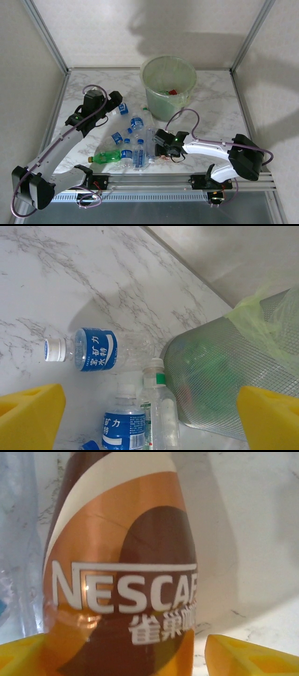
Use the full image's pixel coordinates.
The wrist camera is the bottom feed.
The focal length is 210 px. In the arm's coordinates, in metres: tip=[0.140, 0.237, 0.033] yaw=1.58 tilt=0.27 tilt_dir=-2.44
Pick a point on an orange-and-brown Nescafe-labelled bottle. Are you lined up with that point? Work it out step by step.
Orange-and-brown Nescafe-labelled bottle: at (120, 567)
Going straight down, the gripper lands at: (140, 619)
Offset right in the image ≈ 0.002 m
Offset up in the image ≈ 0.042 m
Image right, in the arm's axes = (cos(yaw), sin(yaw)) = (cos(1.58), sin(1.58)) = (-0.009, 1.000)
Image up, in the arm's axes = (-sin(yaw), cos(yaw)) = (-1.000, -0.009)
Move = offset right × image right + offset up × image up = 0.002 × (-0.009, 1.000) + 0.042 × (-1.000, -0.009) = (-0.042, 0.002) m
New position = tip + move = (0.140, 0.237) + (-0.042, 0.002) = (0.098, 0.239) m
Length of the move = √((-0.042)² + 0.002²) = 0.042 m
Lined up (within 0.02 m)? 0.042 ≥ 0.02, so no
